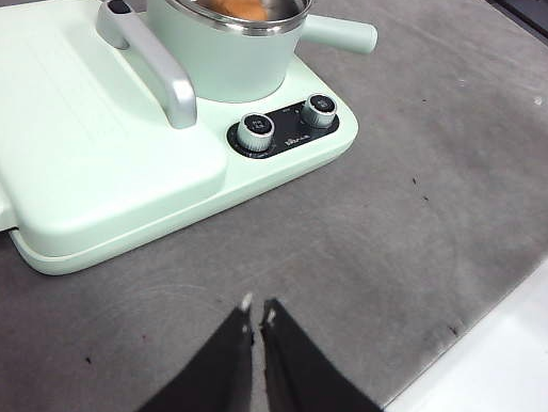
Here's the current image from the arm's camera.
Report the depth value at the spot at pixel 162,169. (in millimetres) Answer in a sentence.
The distance between the lens and the spot at pixel 162,169 is 368 mm.

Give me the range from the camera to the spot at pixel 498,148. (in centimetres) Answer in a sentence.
The depth of the spot at pixel 498,148 is 65.4 cm.

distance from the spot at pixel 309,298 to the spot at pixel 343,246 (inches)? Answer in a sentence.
A string stretched from the spot at pixel 309,298 to the spot at pixel 343,246 would measure 2.9 in.

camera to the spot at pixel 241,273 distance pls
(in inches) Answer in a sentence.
Along the camera's viewing axis, the spot at pixel 241,273 is 17.1 in out.

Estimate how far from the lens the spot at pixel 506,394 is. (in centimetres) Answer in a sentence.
The z-distance from the camera to the spot at pixel 506,394 is 43.0 cm.

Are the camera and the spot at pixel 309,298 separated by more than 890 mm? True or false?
False

